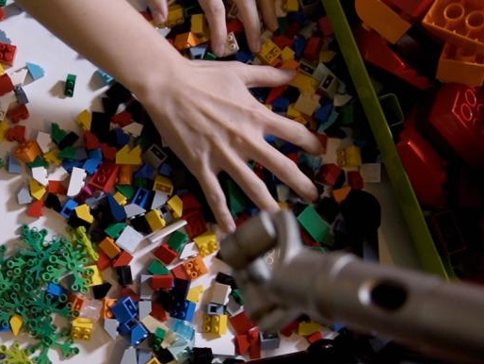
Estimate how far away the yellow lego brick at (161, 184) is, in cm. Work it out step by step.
Endpoints: (153, 182), (173, 187)
Real size ≈ 2.4 cm
Size in the image = √((173 − 153)² + (187 − 182)²) = 21 px
Focal length ≈ 640 px
Distance from the camera = focal length × real size ÷ size in the image = 640 × 2.4 ÷ 21 = 73.1 cm
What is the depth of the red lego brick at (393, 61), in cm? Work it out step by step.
Endpoints: (356, 32), (428, 90)
Real size ≈ 10.1 cm
Size in the image = √((428 − 356)² + (90 − 32)²) = 92 px
Distance from the camera = focal length × real size ÷ size in the image = 640 × 10.1 ÷ 92 = 70.3 cm
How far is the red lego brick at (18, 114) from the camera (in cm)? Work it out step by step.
Endpoints: (7, 114), (29, 114)
Real size ≈ 2.5 cm
Size in the image = 29 − 7 = 22 px
Distance from the camera = focal length × real size ÷ size in the image = 640 × 2.5 ÷ 22 = 72.7 cm
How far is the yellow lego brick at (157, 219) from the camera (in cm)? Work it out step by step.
Endpoints: (151, 210), (160, 230)
Real size ≈ 2.4 cm
Size in the image = √((160 − 151)² + (230 − 210)²) = 22 px
Distance from the camera = focal length × real size ÷ size in the image = 640 × 2.4 ÷ 22 = 69.8 cm
